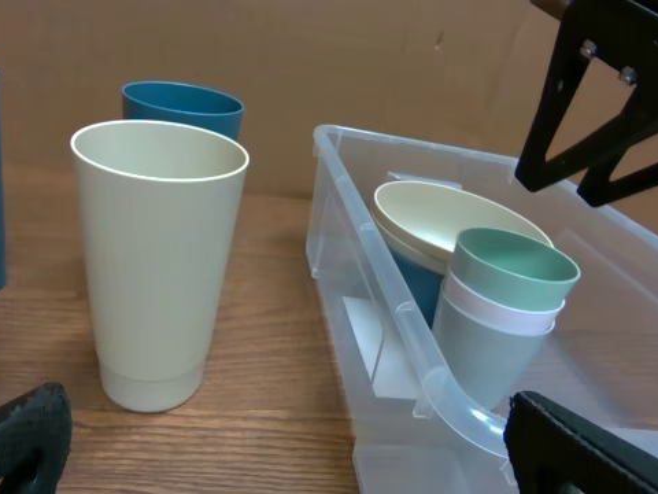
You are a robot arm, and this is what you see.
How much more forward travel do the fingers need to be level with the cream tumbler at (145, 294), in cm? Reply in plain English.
The cream tumbler at (145, 294) lies ahead of the gripper tips, along the gripper axis, by 12.6 centimeters.
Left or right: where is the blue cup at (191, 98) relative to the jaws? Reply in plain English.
Aligning the TCP with the blue cup at (191, 98) requires a shift to the left.
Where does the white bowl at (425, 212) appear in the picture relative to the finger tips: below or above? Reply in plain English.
The white bowl at (425, 212) appears above the finger tips in the picture.
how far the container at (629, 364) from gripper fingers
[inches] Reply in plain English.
Right now, the container at (629, 364) is 15.4 inches from the gripper tips.
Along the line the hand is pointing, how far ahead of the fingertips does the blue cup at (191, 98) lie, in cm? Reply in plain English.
Projected onto the approach axis, the distance from the fingertips to the blue cup at (191, 98) comes to 29.9 centimeters.
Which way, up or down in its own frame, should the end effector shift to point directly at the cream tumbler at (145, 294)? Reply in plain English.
For pointing at the cream tumbler at (145, 294), the required vertical shift in the gripper's own frame is down.
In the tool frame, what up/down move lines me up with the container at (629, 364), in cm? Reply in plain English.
The up/down move of the end effector in its own frame that lines it up with the container at (629, 364) is 17.3 centimeters down.
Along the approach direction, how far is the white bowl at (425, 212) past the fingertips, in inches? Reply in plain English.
The remaining forward travel before the fingers are even with the white bowl at (425, 212) is 14.5 inches.
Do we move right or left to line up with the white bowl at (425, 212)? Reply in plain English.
From the hand's current position, the white bowl at (425, 212) is to the right.
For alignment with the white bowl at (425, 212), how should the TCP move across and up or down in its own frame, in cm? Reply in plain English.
To center the white bowl at (425, 212) on the tool axis, the gripper moves 14.0 centimeters to the right and 9.9 centimeters down.
